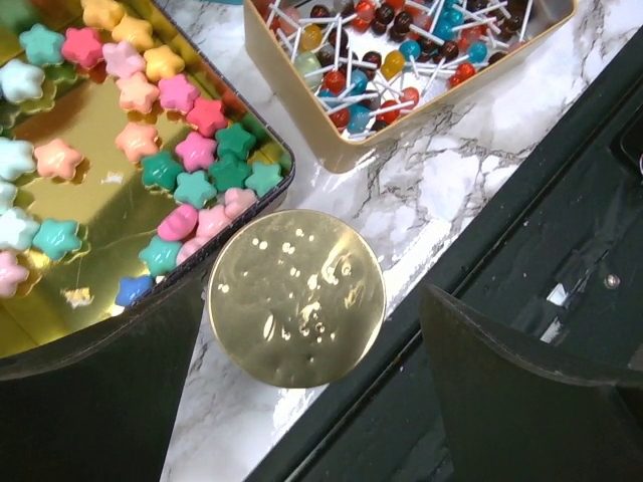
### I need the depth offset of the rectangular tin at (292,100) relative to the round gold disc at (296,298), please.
roughly 6.2 centimeters

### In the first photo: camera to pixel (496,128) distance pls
roughly 28.7 centimeters

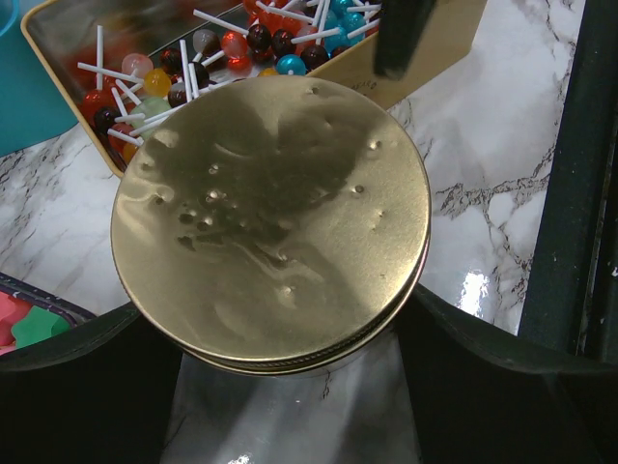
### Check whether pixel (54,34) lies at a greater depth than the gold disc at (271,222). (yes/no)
yes

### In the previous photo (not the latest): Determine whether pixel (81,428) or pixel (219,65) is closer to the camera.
pixel (81,428)

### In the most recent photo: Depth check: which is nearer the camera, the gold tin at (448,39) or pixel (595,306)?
pixel (595,306)

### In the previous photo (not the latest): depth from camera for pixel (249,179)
roughly 23.3 centimeters

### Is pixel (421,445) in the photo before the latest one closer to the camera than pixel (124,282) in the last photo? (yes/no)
no

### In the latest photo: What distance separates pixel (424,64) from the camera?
roughly 18.2 centimeters

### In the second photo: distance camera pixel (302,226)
roughly 9.3 centimeters

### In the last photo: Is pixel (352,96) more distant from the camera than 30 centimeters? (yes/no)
no

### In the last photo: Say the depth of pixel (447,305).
roughly 10.8 centimeters

